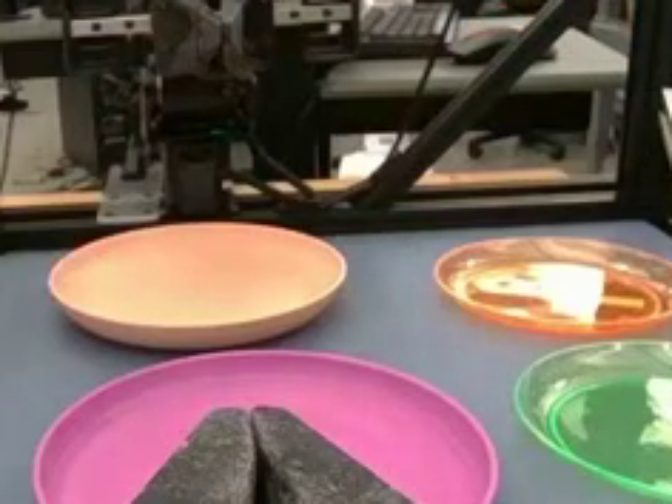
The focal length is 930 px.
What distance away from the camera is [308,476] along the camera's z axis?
8.6 cm

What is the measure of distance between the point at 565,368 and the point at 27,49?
758 millimetres

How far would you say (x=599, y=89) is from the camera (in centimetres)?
104.5

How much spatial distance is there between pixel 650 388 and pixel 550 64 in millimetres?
670

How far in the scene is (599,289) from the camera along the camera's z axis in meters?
0.627

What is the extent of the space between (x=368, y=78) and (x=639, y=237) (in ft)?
1.353

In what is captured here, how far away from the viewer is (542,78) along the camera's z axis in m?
1.043

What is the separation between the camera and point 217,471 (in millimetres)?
85

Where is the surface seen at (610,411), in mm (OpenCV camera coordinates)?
(131, 79, 476)

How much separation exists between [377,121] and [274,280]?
467mm

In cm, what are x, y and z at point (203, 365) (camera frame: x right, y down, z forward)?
(-7.0, 5.9, 47.5)

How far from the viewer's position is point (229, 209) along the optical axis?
29.71 inches

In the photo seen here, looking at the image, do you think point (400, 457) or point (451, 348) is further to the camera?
point (451, 348)

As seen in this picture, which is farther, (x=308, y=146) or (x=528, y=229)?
(x=308, y=146)

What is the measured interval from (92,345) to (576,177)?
474 mm

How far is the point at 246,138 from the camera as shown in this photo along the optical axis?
74.0 centimetres

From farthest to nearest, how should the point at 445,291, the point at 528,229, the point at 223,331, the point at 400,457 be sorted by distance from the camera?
the point at 528,229 > the point at 445,291 > the point at 223,331 > the point at 400,457

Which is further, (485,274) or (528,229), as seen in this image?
(528,229)

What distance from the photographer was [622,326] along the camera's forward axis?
57.0 cm

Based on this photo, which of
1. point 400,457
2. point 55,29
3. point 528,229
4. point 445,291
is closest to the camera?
point 400,457

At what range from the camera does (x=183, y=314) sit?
585mm

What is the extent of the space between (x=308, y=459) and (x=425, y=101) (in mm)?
967

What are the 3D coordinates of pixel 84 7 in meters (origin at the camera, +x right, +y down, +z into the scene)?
(-0.283, -0.275, 1.017)
